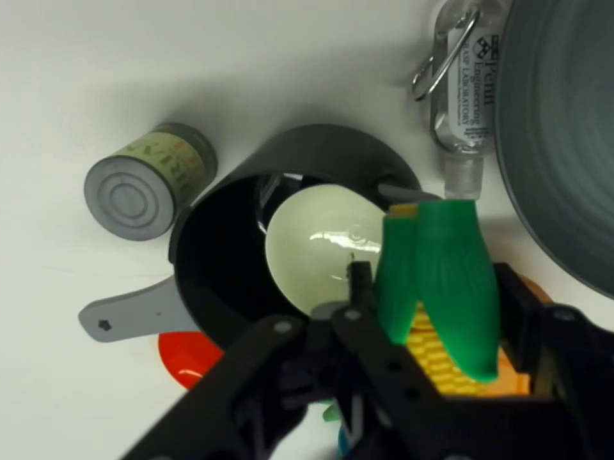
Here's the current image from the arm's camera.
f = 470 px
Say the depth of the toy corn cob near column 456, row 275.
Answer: 142 mm
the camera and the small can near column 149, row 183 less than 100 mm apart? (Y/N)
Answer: N
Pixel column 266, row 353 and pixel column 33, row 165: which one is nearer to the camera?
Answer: pixel column 266, row 353
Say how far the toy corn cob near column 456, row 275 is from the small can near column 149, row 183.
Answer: 147 mm
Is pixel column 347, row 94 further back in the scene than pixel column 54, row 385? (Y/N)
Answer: N
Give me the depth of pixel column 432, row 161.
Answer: 260 mm
